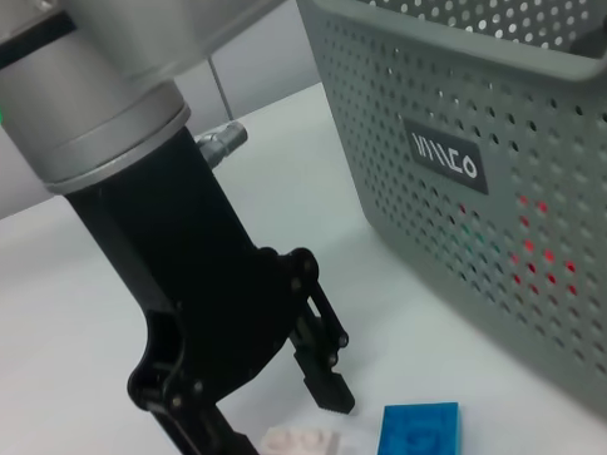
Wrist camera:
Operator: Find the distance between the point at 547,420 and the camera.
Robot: 30.8 cm
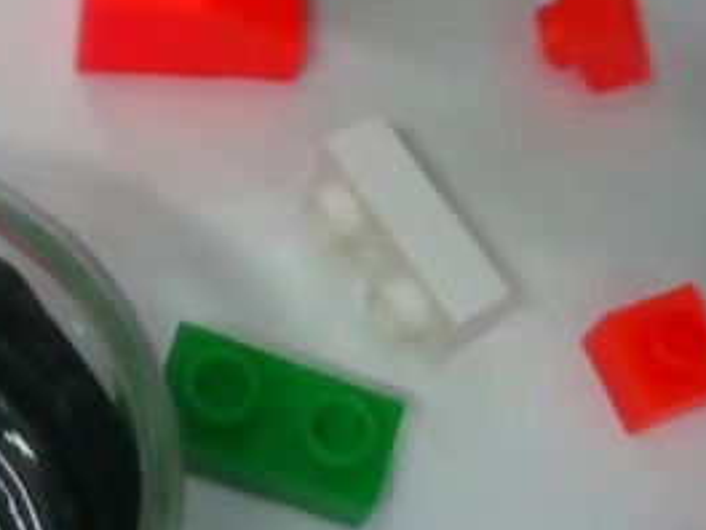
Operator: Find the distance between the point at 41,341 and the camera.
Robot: 18.7 cm
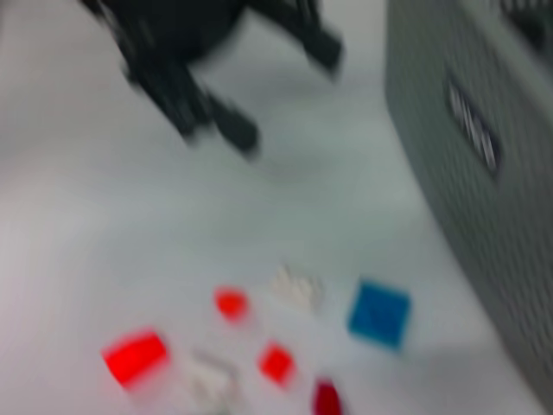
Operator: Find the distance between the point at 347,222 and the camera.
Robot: 35.9 cm
